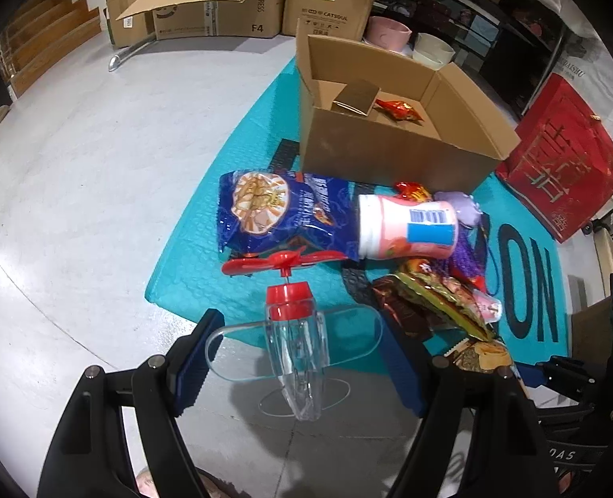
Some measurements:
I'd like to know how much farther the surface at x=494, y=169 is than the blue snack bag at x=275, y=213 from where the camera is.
0.039m farther.
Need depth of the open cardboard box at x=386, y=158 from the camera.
0.219m from the camera.
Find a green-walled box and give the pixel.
I don't see any green-walled box in this image.
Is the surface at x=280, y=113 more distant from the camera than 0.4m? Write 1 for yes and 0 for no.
0
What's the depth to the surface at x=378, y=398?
Roughly 0.174m from the viewpoint.
